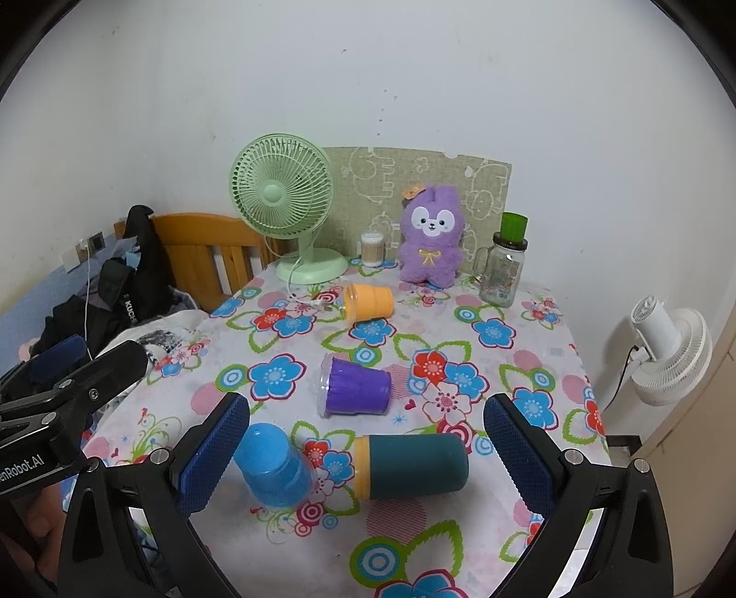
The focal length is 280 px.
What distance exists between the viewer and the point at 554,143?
440 millimetres

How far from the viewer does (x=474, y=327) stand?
484 millimetres

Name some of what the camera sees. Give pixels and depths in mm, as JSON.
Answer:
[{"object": "purple plush toy", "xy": [430, 235], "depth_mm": 558}, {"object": "purple cup", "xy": [357, 385], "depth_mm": 307}, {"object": "blue cup", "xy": [275, 465], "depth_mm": 200}, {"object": "floral tablecloth", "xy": [497, 368], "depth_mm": 399}, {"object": "orange cup", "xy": [369, 301], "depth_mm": 460}, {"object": "green desk fan", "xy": [288, 203], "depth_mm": 477}]

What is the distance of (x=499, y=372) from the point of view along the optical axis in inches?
15.40

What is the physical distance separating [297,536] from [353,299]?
1.121 feet

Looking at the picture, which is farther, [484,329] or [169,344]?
[169,344]

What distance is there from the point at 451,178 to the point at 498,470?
57.2cm

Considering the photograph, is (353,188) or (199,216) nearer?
(353,188)

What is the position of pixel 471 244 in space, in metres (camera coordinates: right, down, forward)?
(0.254, -0.168, 0.634)

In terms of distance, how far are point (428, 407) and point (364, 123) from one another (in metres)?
0.59

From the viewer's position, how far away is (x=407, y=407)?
34.7cm

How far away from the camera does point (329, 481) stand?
0.863 feet

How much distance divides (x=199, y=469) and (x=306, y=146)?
501 millimetres

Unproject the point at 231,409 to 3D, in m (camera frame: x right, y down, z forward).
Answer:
(-0.050, 0.036, 0.094)

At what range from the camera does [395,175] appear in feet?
1.96

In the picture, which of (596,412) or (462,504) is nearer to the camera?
(462,504)

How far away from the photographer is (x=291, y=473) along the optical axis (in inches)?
8.54

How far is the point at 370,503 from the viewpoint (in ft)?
0.79
